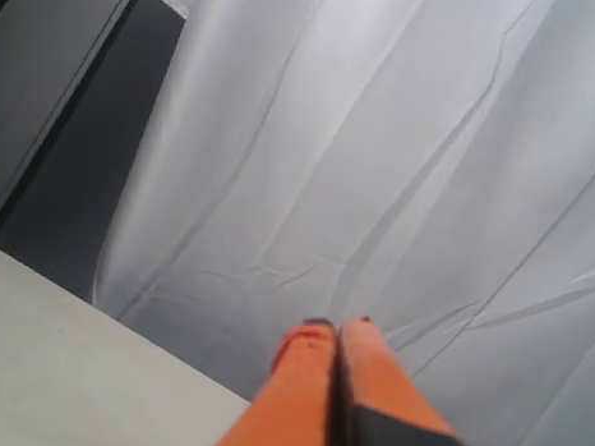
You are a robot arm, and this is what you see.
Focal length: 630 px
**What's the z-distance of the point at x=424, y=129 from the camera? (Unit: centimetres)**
It's about 75.6 cm away.

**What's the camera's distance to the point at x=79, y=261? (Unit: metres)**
The camera is 1.125 m from the point at x=79, y=261.

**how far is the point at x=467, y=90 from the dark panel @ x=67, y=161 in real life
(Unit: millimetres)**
Looks like 713 mm.

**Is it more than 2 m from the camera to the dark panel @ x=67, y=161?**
no

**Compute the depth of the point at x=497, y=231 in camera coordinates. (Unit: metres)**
About 0.771 m from the camera.

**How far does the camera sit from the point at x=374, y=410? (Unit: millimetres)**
It's about 84 mm away.

